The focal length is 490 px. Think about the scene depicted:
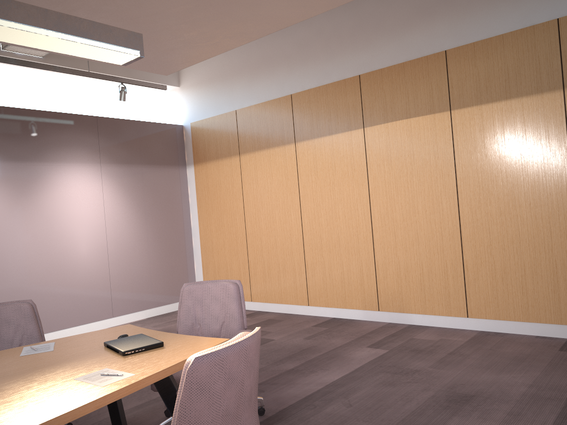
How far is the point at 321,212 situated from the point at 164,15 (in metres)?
3.33

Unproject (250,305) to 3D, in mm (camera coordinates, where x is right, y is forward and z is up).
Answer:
(-509, 7456, -1408)

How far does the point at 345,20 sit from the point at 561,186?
10.5 feet

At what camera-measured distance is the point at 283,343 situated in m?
5.39

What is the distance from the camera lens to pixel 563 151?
4.64m

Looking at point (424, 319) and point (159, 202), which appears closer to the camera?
point (424, 319)

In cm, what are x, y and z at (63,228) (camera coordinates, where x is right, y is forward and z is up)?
(-296, 659, -22)

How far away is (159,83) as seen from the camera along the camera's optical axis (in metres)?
7.96

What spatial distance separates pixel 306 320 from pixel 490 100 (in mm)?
3445

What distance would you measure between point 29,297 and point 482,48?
6.06 metres

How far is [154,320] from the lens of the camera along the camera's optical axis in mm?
7285

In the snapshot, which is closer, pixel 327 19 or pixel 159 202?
pixel 327 19

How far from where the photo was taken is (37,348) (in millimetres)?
2866

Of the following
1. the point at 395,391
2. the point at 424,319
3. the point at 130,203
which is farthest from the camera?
the point at 130,203

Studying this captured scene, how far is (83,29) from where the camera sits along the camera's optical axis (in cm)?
260

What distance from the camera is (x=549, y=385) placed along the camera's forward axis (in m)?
3.60

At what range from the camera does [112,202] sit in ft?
23.5

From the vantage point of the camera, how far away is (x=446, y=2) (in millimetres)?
5296

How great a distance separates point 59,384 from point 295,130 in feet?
16.6

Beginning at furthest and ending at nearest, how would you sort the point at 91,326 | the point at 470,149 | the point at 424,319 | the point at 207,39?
the point at 91,326 > the point at 424,319 > the point at 470,149 > the point at 207,39

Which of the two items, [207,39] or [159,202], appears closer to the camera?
[207,39]

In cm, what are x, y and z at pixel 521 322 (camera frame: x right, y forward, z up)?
(241, 497, -112)

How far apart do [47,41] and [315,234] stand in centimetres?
454
